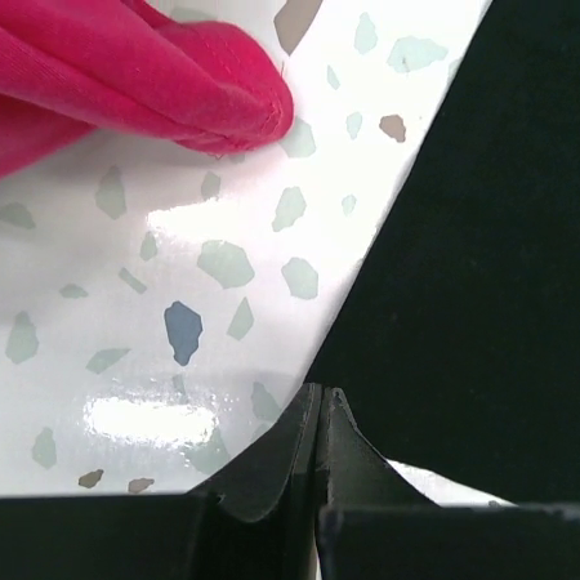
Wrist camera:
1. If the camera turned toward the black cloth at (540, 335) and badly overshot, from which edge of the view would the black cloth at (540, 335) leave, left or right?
Left.
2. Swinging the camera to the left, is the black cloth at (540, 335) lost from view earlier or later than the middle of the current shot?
Earlier.
